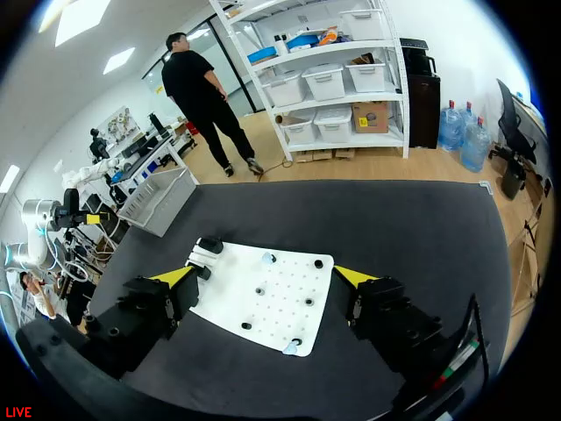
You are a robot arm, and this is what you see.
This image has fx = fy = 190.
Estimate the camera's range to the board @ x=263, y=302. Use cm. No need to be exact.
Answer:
Roughly 26cm.
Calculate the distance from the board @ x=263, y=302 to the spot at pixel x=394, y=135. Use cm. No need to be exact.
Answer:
Around 170cm.
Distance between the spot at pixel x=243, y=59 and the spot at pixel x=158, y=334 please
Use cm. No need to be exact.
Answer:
Approximately 164cm.
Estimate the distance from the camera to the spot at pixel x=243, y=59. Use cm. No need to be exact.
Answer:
Looks like 114cm.
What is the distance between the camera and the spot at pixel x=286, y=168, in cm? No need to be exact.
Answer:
Roughly 179cm from the viewpoint.
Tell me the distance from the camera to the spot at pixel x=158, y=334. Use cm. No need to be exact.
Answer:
About 5cm from the camera.
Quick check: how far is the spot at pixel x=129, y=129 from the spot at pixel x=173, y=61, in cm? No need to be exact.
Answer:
My estimate is 379cm.
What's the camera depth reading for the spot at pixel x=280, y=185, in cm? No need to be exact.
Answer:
Roughly 44cm from the viewpoint.
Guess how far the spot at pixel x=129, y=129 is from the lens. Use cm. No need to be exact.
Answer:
Depth: 347cm.
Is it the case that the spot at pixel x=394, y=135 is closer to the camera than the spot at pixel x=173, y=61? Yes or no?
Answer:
no
